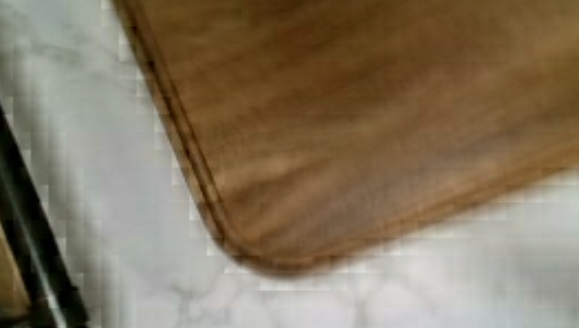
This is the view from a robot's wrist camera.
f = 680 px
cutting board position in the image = (428, 93)
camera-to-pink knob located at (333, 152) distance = No pink knob visible
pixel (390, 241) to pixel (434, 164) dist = 2.1 inches
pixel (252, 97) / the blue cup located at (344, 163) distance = Not in view
